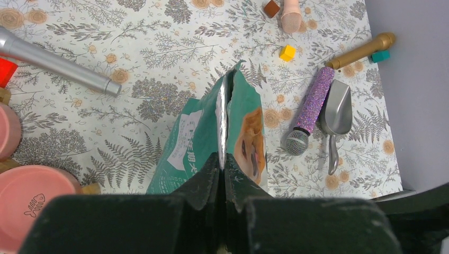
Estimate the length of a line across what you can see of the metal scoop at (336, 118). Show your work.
True size ~ 22.3 cm
Edges: (336, 80), (336, 170)
Size in pixels = 170 - 80 = 90 px
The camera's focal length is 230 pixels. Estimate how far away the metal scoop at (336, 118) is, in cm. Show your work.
Distance = focal length * true size / size in pixels = 230 * 22.3 / 90 = 57.0 cm
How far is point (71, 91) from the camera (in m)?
0.418
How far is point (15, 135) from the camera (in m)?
0.355
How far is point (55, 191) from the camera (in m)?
0.366
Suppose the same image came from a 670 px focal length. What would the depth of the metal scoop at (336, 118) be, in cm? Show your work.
Distance = focal length * true size / size in pixels = 670 * 22.3 / 90 = 166.0 cm
